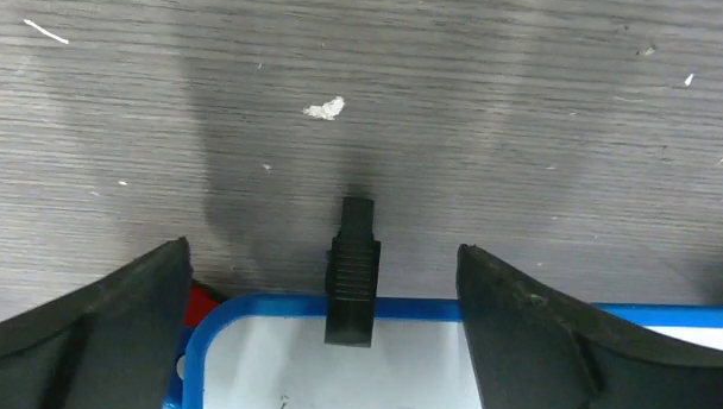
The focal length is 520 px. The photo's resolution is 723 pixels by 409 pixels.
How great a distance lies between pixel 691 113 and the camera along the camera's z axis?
0.13 metres

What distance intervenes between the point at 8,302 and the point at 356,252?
0.526 ft

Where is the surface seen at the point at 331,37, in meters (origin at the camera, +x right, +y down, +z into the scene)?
(-0.007, -0.036, 0.110)

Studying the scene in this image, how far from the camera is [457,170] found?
143mm

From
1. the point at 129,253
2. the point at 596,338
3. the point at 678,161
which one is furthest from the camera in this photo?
the point at 129,253

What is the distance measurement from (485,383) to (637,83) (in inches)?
3.04

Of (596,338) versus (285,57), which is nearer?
(596,338)

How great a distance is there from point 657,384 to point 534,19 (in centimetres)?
7.5

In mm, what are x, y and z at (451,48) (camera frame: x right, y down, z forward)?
(19, -34, 112)

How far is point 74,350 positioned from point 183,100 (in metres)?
0.07

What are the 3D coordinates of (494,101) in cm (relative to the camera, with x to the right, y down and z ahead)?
(3.1, -2.5, 12.4)

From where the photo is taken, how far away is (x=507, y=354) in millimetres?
106

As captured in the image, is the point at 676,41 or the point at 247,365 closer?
the point at 676,41

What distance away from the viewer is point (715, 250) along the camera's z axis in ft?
0.56

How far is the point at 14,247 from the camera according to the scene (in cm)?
17.2

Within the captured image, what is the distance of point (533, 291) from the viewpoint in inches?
4.03

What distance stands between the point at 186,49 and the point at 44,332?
0.213ft

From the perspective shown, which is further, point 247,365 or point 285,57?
point 247,365

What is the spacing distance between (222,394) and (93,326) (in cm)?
7.4

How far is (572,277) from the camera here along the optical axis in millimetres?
186

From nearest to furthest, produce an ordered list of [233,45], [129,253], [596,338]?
[596,338]
[233,45]
[129,253]

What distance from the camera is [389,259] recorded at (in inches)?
6.98

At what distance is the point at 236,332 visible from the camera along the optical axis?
0.15m
